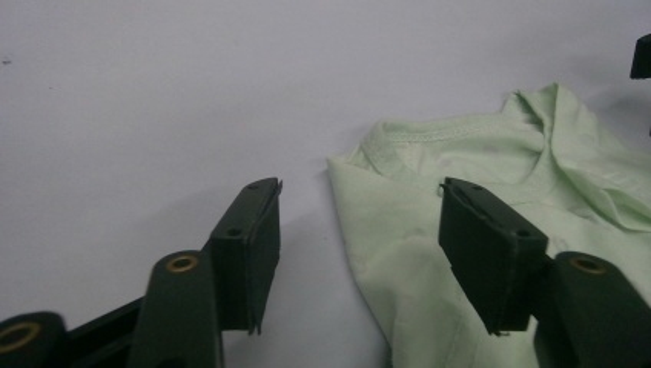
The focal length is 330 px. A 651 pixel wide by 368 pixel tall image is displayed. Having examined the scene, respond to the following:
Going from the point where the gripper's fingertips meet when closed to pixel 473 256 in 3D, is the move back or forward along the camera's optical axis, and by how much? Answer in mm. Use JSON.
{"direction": "back", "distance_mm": 33}

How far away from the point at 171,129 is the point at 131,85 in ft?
0.107

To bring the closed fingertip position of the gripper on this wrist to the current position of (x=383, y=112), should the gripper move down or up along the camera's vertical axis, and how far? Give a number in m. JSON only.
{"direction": "up", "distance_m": 0.043}

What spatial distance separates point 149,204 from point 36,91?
7.6 centimetres

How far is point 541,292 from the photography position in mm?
67

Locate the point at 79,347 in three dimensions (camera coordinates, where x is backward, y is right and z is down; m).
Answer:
(-0.054, -0.041, 0.027)

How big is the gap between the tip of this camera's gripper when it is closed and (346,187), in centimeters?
1.8

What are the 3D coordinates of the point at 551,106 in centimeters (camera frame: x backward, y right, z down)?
(-18.7, 12.7, -4.4)

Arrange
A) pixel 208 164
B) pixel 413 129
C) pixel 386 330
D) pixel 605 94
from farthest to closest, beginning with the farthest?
pixel 605 94 > pixel 413 129 > pixel 208 164 > pixel 386 330

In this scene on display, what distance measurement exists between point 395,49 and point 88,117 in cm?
16.2

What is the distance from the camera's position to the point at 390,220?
0.368 feet

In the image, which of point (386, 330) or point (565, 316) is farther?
point (386, 330)

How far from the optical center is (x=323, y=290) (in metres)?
0.114

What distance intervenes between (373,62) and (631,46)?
0.227 m

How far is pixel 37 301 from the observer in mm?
97

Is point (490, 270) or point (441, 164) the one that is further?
point (441, 164)

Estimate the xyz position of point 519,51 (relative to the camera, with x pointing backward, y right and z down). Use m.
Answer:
(-0.226, 0.132, -0.091)

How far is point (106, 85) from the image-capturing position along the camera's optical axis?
0.478ft

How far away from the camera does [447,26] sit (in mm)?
226

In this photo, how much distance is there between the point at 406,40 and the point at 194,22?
4.90 inches

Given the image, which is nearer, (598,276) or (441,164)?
(598,276)

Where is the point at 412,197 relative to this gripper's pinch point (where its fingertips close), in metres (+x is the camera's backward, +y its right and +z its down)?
(-0.004, 0.021, -0.003)

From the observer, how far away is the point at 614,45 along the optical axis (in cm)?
25.6

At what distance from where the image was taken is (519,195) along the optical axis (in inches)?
5.69

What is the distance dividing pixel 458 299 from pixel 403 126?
88mm

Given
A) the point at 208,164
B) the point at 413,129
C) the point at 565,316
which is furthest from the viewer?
the point at 413,129

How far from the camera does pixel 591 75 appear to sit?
22.5cm
